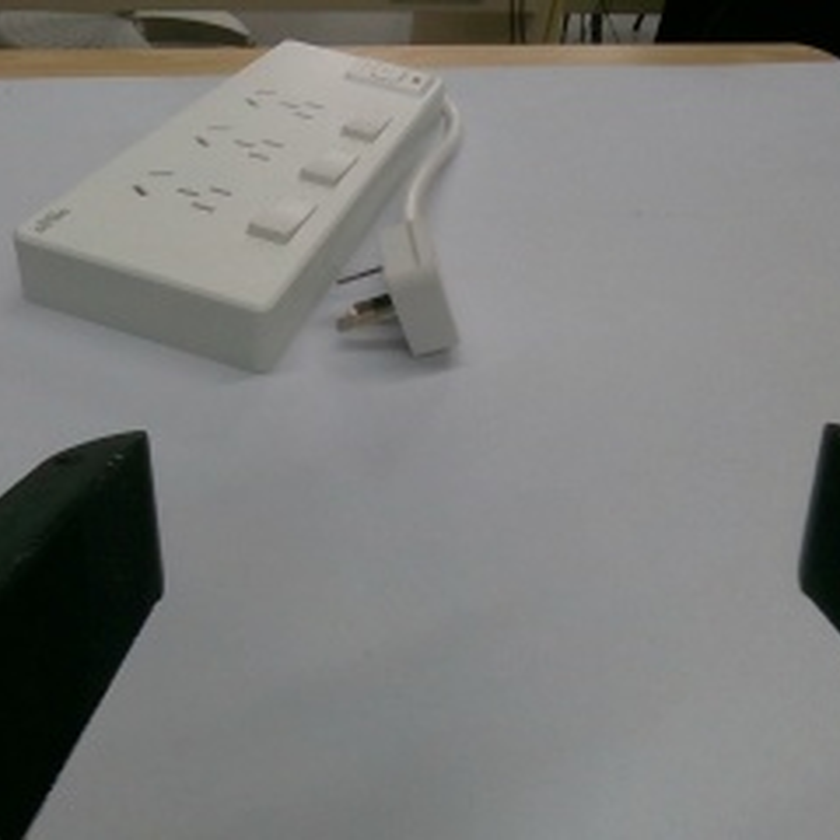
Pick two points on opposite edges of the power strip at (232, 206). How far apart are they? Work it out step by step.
Actual span ≈ 13.3 cm
Edge pixels: (50, 206), (425, 206)
Span in the image = 425 - 50 = 375 px
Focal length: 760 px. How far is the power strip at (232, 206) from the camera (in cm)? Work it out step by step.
Depth = focal length × actual span / span in the image = 760 × 13.3 / 375 = 27.0 cm
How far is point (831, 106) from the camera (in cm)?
50.7
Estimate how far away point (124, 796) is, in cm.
14.7
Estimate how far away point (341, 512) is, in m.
0.205
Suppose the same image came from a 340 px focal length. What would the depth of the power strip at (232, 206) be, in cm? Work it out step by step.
Depth = focal length × actual span / span in the image = 340 × 13.3 / 375 = 12.1 cm
